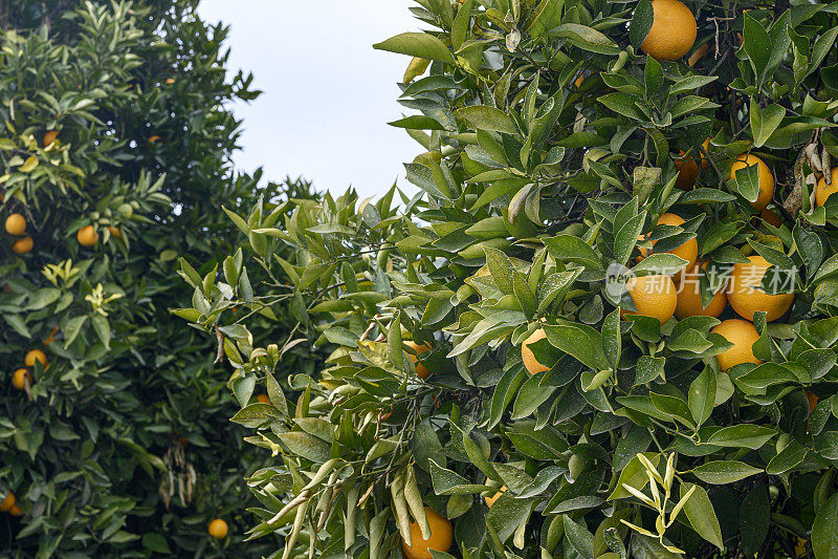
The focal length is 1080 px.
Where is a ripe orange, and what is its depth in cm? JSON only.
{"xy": [754, 293], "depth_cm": 113.0}
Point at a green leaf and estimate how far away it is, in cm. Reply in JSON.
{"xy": [417, 46], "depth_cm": 125.7}
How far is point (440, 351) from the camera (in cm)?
131.7
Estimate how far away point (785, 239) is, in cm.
114.2
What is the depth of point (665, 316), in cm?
111.2
